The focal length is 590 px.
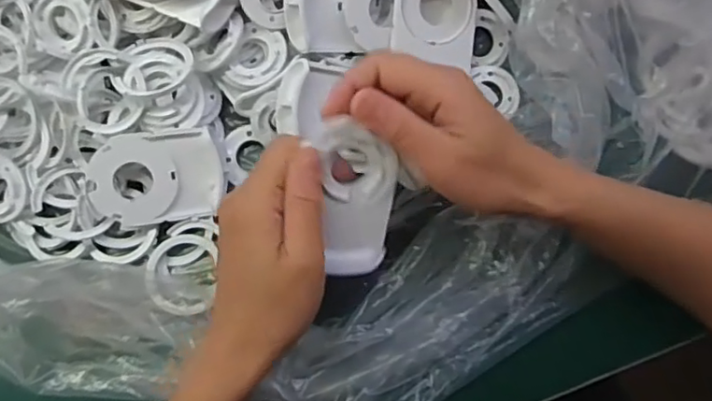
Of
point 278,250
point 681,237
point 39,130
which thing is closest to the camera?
point 278,250

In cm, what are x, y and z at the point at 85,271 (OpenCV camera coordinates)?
(-16.6, 4.4, 36.0)

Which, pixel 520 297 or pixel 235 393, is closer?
pixel 235 393

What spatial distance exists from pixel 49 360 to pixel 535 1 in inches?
14.77

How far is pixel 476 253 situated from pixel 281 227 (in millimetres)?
147

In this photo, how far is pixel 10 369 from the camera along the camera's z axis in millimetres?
342

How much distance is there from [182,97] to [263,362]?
17.7 cm

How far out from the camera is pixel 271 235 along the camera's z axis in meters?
0.290

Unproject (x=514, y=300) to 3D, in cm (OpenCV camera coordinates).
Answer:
(10.2, 6.4, 37.8)

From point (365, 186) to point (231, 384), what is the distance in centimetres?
12.3

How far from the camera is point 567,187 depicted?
313 mm

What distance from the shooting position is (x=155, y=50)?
14.79 inches

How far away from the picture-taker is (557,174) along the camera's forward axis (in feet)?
1.025

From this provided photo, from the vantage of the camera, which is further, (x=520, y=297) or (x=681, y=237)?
(x=520, y=297)

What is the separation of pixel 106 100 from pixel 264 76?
0.103 metres

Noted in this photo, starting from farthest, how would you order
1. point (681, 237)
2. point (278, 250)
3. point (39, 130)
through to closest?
point (39, 130) → point (681, 237) → point (278, 250)

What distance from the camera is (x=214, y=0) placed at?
0.362 m

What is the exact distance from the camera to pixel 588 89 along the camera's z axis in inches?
14.52

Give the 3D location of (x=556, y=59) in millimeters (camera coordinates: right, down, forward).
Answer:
(129, -91, 377)

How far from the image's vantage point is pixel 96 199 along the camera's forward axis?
0.362 m

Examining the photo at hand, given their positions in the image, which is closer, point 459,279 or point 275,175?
point 275,175

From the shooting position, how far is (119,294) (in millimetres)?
364

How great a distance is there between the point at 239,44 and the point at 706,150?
31.3cm
